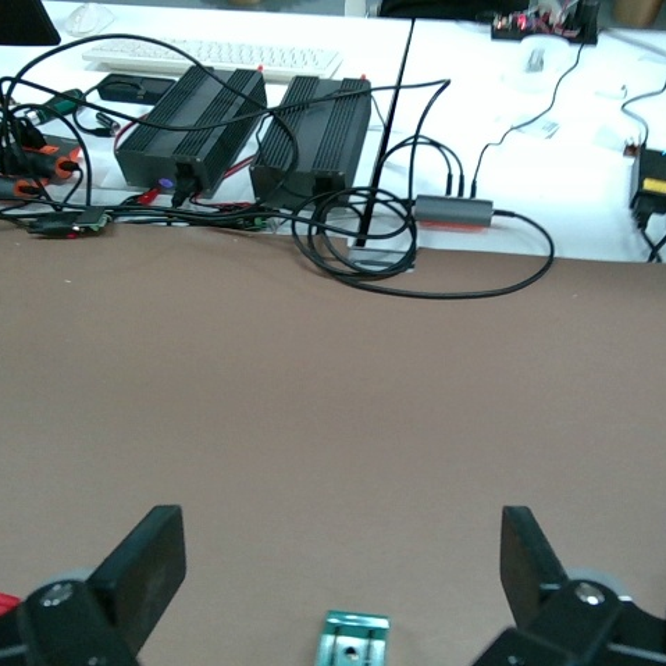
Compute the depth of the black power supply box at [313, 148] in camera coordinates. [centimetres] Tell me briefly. Close to 68.0 cm.
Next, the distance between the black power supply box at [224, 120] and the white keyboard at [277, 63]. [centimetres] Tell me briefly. 26.8 cm
